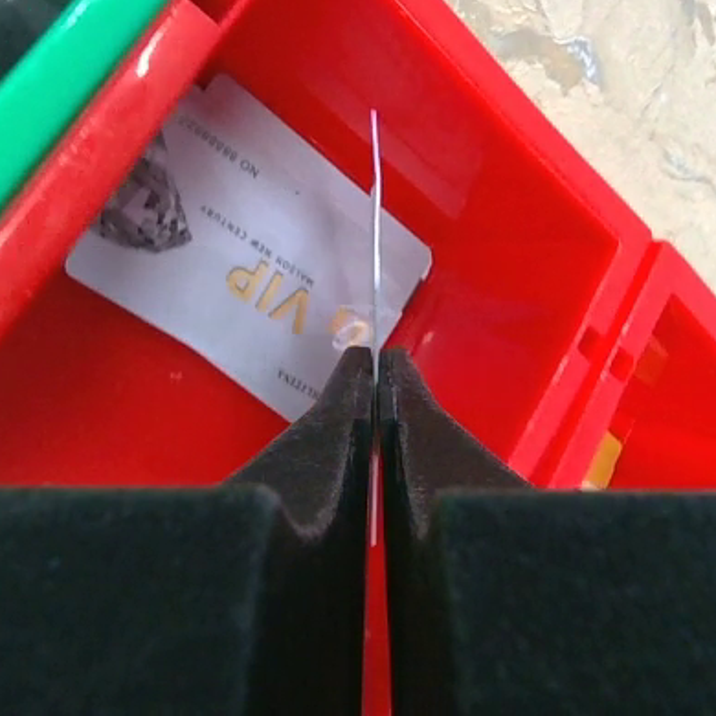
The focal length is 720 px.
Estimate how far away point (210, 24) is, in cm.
11.9
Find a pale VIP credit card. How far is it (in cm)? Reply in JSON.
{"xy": [232, 239], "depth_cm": 19.3}
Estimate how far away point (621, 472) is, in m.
0.278
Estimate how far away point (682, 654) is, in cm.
2.9
